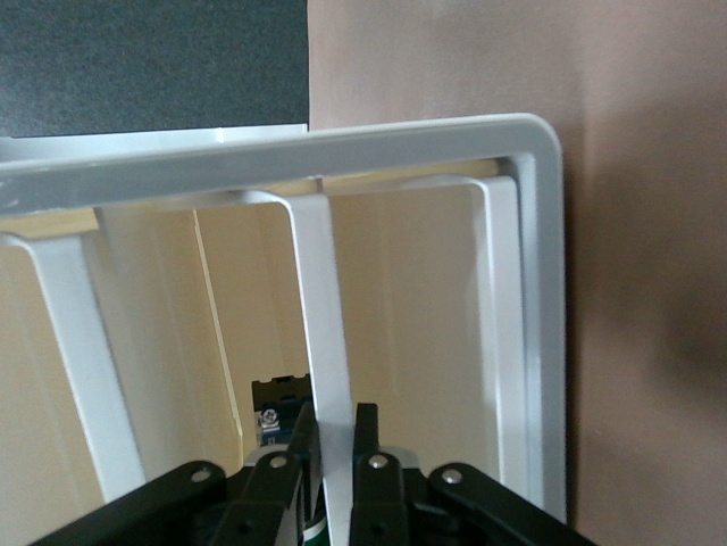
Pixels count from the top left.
**Question:** Is point (307, 526) at a shallower depth than point (446, 522)? Return a boolean.
**Answer:** False

**Question:** Estimate depth: point (350, 316). Answer in inches. Tell me briefly.
**Answer:** 8.9 in.

**Question:** For this image, determine the depth of point (49, 380). Answer in inches. Answer in a sentence.
**Answer:** I'd say 8.4 in.

**Question:** How far would I have to move to get from point (307, 526) to point (611, 40) in a straight line? Answer in inches. Tell me briefly.
**Answer:** ~7.2 in

**Question:** If I'm looking through this camera, how far away is point (687, 206)? Answer in inches. Tell me briefly.
**Answer:** About 4.6 in from the camera.

**Question:** Estimate how far from the lens point (286, 184) is. Answer in inches. Answer in a sentence.
**Answer:** The depth is 5.0 in.

